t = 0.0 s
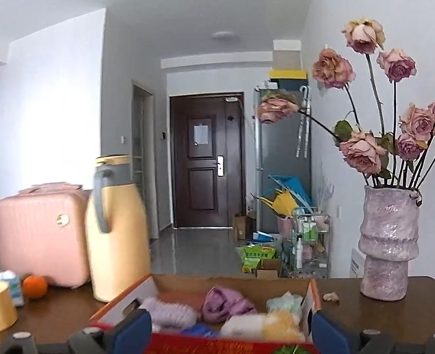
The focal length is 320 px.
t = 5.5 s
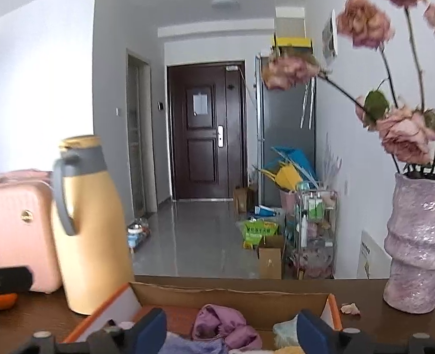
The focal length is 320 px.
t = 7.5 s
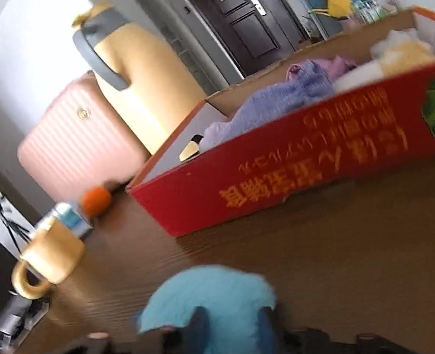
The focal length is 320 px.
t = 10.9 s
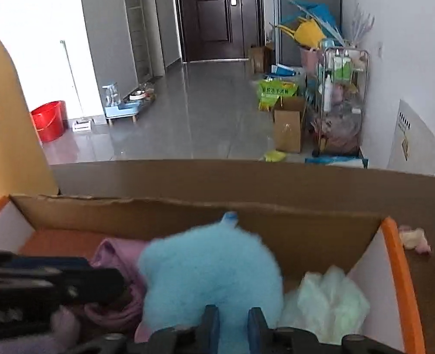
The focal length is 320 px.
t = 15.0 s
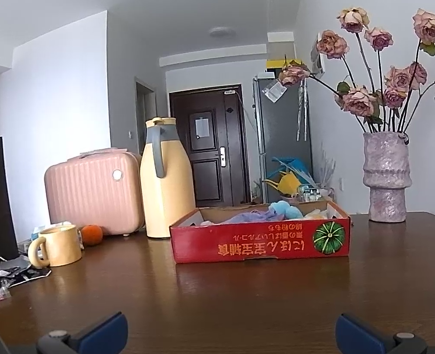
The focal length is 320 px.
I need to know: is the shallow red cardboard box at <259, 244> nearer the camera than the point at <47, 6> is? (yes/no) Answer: yes
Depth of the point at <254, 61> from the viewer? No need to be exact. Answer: 4.9 m, roughly.
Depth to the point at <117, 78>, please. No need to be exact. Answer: The depth is 3.3 m.
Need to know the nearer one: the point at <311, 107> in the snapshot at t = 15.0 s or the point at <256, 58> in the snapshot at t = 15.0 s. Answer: The point at <311, 107> in the snapshot at t = 15.0 s is nearer the lens.
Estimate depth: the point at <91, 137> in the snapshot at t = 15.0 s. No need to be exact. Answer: The camera is 3.1 m from the point at <91, 137> in the snapshot at t = 15.0 s.
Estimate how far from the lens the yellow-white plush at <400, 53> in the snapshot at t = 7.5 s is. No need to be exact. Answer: That's 0.2 m.
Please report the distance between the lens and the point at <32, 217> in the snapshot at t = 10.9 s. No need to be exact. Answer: The point at <32, 217> in the snapshot at t = 10.9 s sits about 0.3 m away.
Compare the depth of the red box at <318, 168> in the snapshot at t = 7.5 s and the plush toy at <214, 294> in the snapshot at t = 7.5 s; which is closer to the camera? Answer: The plush toy is in front.
